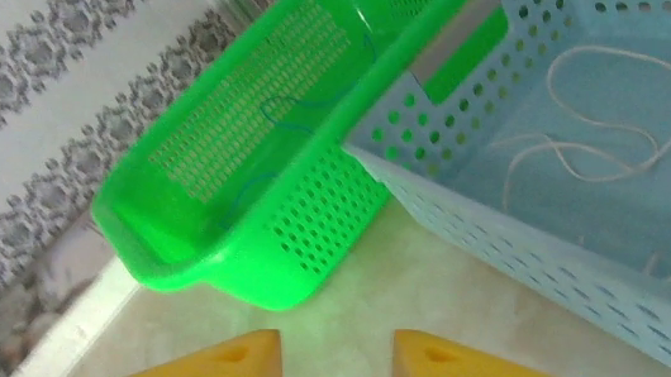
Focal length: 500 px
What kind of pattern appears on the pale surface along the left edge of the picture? Grey ornamental floral bands
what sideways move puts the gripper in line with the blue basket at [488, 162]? The side-to-side move that centers the gripper on the blue basket at [488, 162] is 4 inches right.
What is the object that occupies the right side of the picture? It is a pale blue plastic basket with holes in its sides.
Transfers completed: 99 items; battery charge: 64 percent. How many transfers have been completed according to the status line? 99 items
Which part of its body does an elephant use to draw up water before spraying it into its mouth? An elephant uses its trunk to draw up water.
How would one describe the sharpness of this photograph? Soft and somewhat blurry
